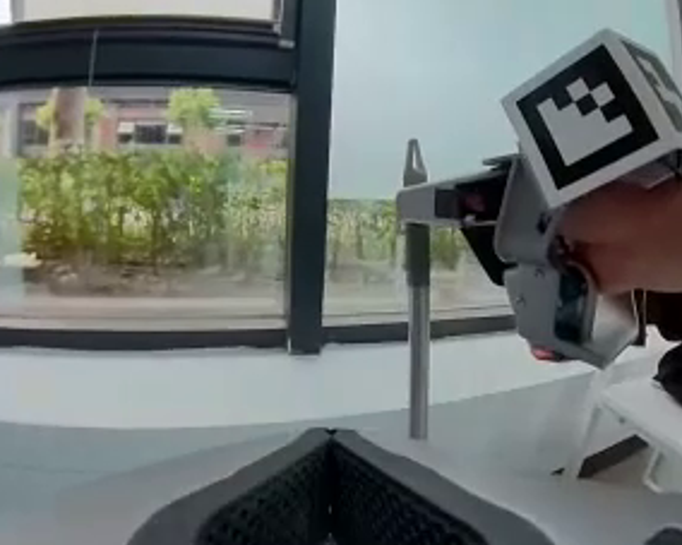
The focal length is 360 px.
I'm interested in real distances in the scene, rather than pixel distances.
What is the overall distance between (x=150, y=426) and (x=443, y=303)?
840 millimetres

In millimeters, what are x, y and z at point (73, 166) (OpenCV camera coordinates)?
(-642, -249, 725)

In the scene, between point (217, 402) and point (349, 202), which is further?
point (349, 202)

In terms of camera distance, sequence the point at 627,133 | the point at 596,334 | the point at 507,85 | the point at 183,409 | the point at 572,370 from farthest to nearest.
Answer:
the point at 507,85 > the point at 572,370 > the point at 183,409 > the point at 596,334 > the point at 627,133

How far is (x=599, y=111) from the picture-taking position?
133 millimetres

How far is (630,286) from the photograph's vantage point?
0.163 meters

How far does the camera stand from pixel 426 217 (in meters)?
0.245

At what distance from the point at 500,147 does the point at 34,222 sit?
130.4 cm

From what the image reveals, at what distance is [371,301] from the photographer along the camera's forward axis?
1.011 metres

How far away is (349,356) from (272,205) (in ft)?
1.362

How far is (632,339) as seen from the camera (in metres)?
0.189

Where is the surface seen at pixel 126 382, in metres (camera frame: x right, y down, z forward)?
(-0.420, 0.222, 0.636)

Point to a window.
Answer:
(159, 75)

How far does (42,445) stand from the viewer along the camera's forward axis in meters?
0.472

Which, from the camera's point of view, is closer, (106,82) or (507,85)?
(106,82)

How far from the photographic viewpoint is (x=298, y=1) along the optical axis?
2.229ft

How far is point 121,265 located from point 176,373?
320mm

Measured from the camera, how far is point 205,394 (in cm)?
63.9
